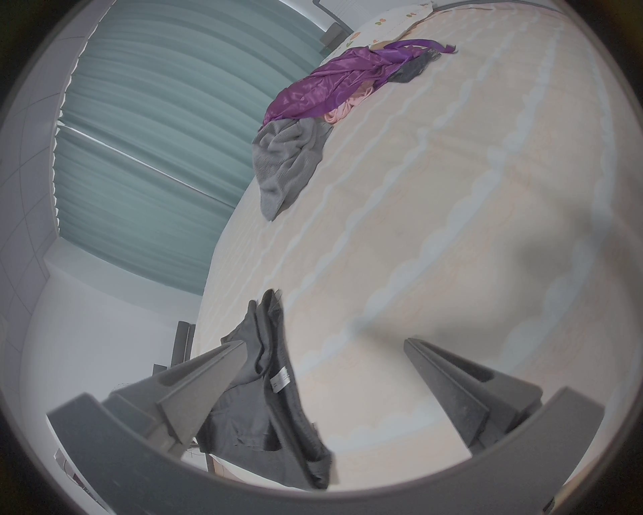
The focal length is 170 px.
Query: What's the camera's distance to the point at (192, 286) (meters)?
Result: 2.104 meters
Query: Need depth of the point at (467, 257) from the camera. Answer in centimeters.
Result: 8.2 centimeters
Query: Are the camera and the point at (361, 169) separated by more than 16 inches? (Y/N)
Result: N
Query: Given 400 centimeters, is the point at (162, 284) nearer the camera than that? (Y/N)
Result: Y
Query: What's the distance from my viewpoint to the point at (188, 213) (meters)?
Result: 1.431 meters
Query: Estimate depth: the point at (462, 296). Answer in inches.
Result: 3.1 inches
